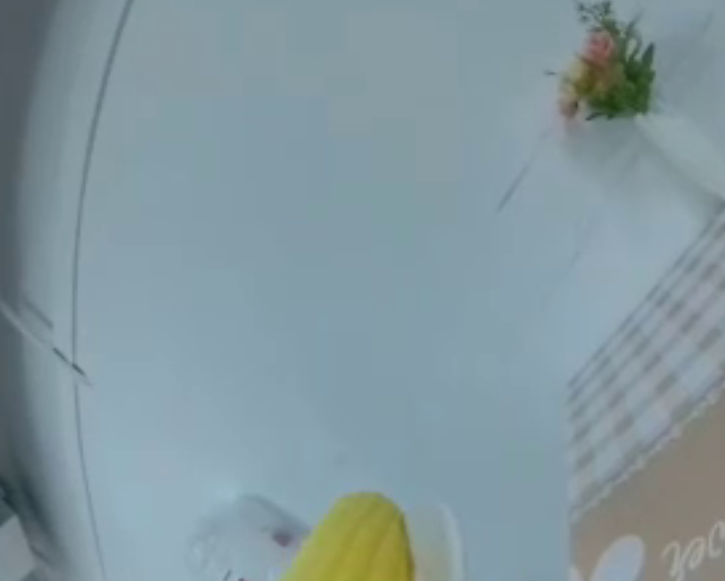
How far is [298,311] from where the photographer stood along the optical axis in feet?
3.176

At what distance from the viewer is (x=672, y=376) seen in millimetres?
375

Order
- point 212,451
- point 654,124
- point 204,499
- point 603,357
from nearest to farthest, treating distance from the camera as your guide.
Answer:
point 654,124 < point 603,357 < point 212,451 < point 204,499

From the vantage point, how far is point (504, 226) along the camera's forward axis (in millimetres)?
720

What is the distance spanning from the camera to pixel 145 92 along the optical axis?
3.315ft

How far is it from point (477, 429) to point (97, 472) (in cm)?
192.7

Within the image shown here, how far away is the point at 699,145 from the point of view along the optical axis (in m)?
0.499

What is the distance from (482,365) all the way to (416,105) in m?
0.520

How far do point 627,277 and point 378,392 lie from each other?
0.595 metres

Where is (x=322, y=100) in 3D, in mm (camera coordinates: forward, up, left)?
(818, 377, 86)

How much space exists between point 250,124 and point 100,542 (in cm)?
271.0

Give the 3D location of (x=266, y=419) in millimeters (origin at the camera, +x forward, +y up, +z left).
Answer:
(1119, -354, 283)

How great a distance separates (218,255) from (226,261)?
0.091 feet

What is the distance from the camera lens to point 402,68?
0.736 m

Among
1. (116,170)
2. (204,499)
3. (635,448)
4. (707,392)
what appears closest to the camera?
(707,392)

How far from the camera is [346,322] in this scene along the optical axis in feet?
3.019

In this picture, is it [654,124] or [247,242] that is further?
[247,242]

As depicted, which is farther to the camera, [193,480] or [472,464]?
[193,480]

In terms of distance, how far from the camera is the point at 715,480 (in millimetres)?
213

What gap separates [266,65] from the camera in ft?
2.793

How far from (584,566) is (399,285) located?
0.631 meters

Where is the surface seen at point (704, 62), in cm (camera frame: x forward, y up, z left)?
(50.1, 41.1, -51.6)

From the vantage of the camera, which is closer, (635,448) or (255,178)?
(635,448)
